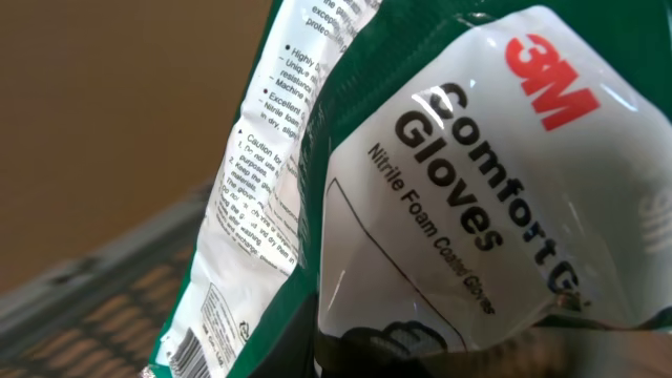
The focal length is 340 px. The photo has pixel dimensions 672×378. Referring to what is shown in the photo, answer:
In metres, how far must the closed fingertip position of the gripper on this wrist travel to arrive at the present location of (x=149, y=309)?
0.265

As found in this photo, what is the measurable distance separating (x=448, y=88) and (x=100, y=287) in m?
0.273

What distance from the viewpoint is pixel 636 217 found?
69 mm

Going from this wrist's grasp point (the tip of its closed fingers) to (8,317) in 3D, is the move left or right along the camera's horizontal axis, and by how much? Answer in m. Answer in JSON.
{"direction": "left", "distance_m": 0.206}

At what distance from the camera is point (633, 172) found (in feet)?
0.221

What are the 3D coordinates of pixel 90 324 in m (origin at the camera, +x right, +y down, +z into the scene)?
(-0.186, 0.101, 0.252)

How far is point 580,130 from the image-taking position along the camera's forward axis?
2.65 inches

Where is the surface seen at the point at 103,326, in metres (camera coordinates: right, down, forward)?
(-0.184, 0.107, 0.263)

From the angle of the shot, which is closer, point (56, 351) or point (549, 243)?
point (549, 243)

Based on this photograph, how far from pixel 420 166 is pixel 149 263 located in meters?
0.260

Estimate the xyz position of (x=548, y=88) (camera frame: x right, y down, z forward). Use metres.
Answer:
(0.041, -0.020, 0.067)

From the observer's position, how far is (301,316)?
7.7cm

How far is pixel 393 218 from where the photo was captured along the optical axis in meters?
0.076

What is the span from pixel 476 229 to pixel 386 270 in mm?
21

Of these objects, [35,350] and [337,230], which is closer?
[337,230]

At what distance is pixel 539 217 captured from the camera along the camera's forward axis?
0.071 meters

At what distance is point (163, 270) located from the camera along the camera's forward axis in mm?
279

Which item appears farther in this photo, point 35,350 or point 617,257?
point 35,350

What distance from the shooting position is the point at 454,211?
73mm

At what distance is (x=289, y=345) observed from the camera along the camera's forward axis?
0.063m

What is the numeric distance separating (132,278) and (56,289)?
0.047 m

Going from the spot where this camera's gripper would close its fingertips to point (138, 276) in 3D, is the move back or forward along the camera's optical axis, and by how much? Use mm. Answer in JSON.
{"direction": "forward", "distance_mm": 168}

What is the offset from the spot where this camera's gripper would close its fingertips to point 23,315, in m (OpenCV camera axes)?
(-0.200, 0.046, 0.120)
